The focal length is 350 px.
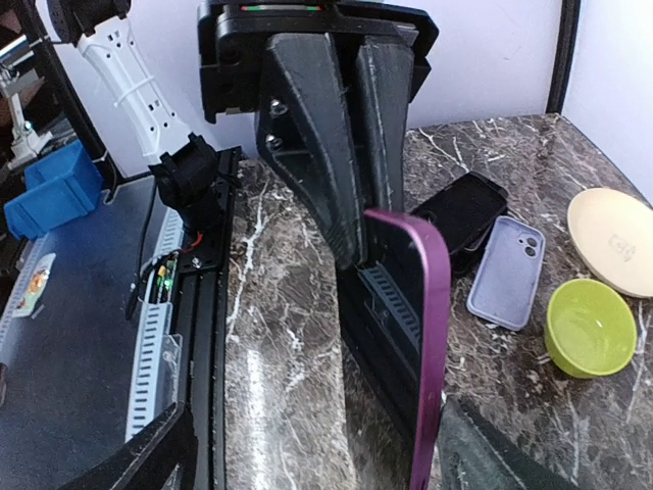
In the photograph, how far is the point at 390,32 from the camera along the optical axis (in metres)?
0.114

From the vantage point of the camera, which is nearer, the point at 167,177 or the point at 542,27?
the point at 167,177

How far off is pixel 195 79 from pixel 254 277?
395 millimetres

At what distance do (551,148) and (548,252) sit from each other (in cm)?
26.9

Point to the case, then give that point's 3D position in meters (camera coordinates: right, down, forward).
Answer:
[507,274], at (0.232, 0.034, 0.382)

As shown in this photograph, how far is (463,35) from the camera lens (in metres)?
0.543

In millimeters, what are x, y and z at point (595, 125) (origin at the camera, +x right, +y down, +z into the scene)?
(579, -251, 538)

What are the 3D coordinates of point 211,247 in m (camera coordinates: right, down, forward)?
(-0.151, 0.003, 0.488)

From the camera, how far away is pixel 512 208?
45.7 centimetres

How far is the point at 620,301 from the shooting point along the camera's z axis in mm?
278

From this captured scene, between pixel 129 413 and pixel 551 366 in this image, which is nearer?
pixel 551 366

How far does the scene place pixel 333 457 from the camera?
0.292 m

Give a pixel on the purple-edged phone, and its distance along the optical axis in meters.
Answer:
[428, 338], 0.082 meters

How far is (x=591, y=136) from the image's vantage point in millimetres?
559

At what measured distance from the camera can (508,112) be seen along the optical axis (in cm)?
67.4

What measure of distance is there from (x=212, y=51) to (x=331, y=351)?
319 millimetres

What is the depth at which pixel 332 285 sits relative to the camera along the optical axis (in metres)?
0.426

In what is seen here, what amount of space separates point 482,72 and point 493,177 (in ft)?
0.877

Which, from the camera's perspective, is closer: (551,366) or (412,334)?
(412,334)
